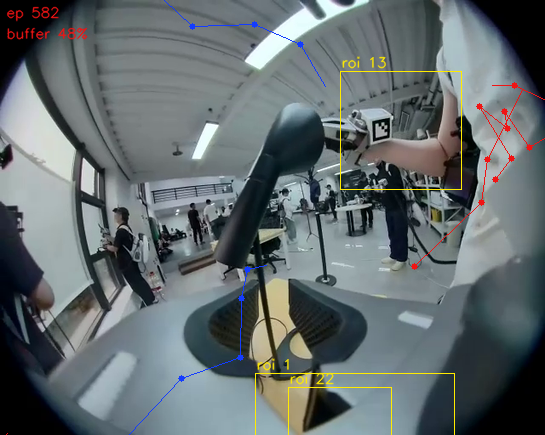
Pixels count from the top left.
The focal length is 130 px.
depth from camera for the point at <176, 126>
1.65 meters
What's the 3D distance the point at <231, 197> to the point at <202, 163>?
2.13 meters
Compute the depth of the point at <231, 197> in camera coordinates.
5.40 meters
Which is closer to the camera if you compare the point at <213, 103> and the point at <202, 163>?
the point at <213, 103>
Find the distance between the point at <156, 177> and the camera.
3.07 meters
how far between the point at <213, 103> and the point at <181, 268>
3.76 meters
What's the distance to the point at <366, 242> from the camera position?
2.47 meters
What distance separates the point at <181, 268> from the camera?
2.86 meters
